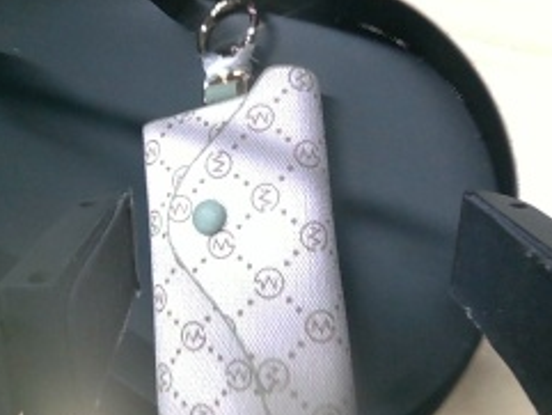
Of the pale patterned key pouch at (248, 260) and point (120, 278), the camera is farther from the pale patterned key pouch at (248, 260).
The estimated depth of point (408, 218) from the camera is 6.1in.
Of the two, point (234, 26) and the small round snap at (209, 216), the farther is point (234, 26).
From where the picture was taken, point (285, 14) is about 7.0in away.
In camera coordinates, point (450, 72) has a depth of 5.9in.
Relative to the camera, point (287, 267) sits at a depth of 5.5in.
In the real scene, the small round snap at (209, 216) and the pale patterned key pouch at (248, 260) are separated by 0.7in, point to point.
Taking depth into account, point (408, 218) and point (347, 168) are 1.0in apart.
